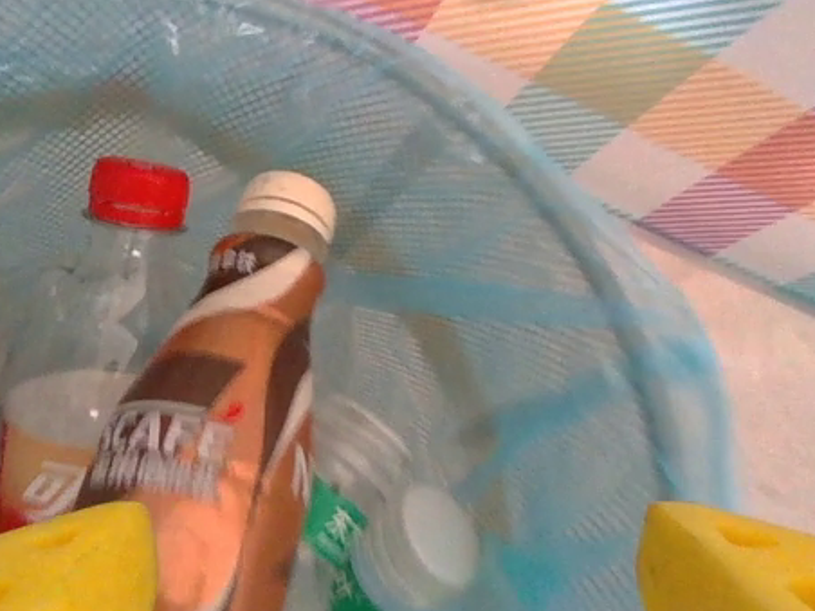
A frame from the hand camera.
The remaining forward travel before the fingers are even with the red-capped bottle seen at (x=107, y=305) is 0.127 meters.
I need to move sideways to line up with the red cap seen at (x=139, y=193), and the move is 0.077 meters left.
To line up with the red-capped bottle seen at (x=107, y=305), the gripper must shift left.
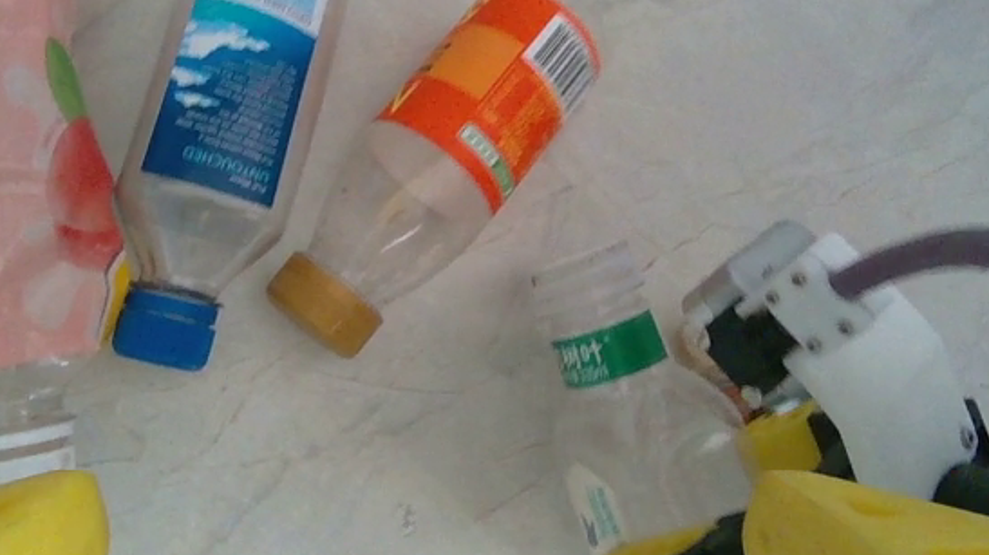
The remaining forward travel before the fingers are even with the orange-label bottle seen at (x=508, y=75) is 0.185 meters.
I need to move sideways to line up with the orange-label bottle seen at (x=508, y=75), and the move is 0.031 meters right.
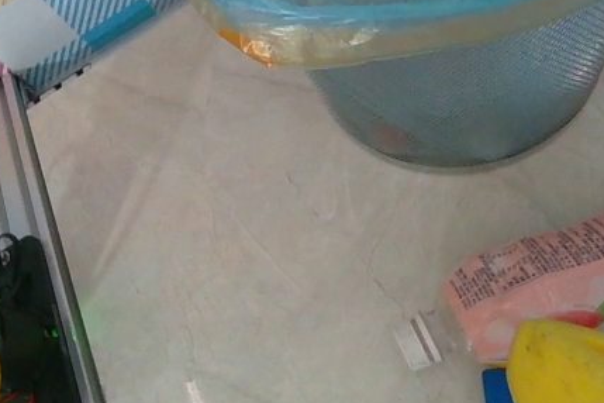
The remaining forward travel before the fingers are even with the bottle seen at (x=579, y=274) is 0.170 meters.
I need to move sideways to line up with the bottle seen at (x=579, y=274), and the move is 0.182 meters right.
